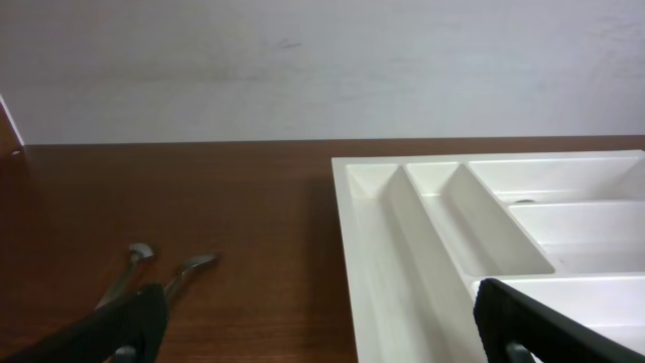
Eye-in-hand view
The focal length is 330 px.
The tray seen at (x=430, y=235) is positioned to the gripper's right.
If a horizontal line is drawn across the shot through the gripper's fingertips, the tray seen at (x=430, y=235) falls above it.
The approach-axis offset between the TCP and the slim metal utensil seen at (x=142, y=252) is 0.210 metres.
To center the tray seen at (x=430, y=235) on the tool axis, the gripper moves 0.105 metres to the right and 0.115 metres down.
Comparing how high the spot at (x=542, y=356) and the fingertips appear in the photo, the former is lower.
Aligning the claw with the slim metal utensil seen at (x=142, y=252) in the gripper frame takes 0.195 metres to the left and 0.150 metres down.
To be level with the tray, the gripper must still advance 0.194 metres.
